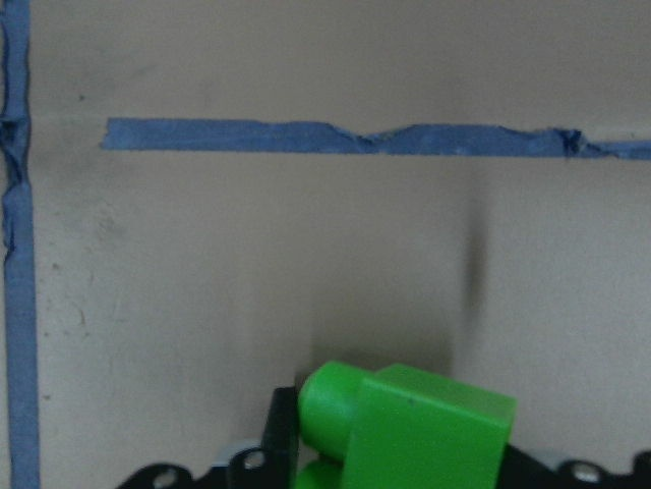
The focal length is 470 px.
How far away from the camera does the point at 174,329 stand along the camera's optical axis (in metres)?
0.16

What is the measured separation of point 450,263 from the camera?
15.7cm

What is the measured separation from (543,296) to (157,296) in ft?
0.42

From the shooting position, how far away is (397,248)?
15.6 cm

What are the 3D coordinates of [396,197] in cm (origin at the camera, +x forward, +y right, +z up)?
(15.5, 2.2, 1.6)

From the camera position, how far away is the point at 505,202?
0.511 feet

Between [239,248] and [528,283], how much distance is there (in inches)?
3.81

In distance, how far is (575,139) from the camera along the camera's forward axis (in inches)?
6.08

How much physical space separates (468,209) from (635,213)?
56 mm

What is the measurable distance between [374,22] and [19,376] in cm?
16.5

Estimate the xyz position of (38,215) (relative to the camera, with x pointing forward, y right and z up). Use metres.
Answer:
(0.154, -0.095, 0.009)

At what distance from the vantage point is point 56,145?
15.3cm

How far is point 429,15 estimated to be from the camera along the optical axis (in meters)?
0.15

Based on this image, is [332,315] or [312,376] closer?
[312,376]

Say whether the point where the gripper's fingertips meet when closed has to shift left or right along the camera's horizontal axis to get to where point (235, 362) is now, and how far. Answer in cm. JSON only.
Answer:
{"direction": "left", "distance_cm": 4.3}

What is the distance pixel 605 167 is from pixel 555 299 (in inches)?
1.82

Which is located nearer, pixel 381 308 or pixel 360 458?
pixel 360 458

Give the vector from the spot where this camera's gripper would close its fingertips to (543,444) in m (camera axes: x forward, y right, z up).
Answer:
(0.002, 0.063, -0.011)

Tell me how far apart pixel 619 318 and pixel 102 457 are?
0.597 ft

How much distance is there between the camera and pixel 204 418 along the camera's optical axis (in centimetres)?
16.0

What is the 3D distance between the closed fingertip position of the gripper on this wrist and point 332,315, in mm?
36

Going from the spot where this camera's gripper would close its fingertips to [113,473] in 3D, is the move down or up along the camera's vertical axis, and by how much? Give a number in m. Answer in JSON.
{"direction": "down", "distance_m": 0.021}

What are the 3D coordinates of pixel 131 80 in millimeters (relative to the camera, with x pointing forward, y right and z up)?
(151, -63, 52)

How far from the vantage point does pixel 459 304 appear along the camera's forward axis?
0.518 feet
